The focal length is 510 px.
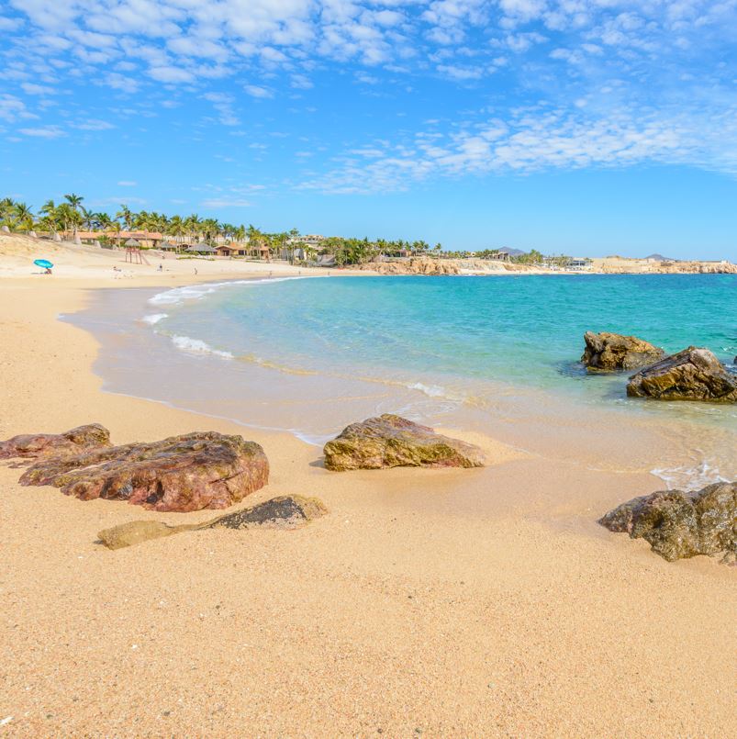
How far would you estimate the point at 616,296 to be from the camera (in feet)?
212

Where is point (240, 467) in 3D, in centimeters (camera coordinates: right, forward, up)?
(-168, 666, -129)

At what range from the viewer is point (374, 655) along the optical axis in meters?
3.81

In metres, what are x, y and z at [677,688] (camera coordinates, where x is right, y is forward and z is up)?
(2.21, 3.61, -2.28)

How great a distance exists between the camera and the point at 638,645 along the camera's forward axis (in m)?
4.03

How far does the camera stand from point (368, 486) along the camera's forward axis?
735 cm

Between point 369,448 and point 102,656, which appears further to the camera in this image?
point 369,448

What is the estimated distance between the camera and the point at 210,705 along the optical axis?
10.7 ft

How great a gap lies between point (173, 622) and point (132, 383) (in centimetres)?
1058

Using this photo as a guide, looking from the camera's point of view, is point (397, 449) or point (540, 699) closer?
point (540, 699)

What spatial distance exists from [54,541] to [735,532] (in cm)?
724

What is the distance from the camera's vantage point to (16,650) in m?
3.64

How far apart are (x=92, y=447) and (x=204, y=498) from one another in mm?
2714

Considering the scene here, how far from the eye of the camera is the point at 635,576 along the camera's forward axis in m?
5.04

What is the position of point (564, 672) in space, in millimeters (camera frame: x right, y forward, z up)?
(1443, 3713, -2225)

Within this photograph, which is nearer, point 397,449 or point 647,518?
point 647,518

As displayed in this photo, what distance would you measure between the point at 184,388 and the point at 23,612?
30.7 ft

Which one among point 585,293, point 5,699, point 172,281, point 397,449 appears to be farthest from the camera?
point 585,293

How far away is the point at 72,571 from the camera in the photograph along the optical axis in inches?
186

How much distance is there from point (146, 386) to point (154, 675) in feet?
35.4

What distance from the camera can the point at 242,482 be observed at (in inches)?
259

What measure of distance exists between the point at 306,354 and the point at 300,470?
11487mm

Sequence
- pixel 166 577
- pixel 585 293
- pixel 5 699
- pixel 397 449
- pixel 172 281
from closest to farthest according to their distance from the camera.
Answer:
pixel 5 699
pixel 166 577
pixel 397 449
pixel 172 281
pixel 585 293
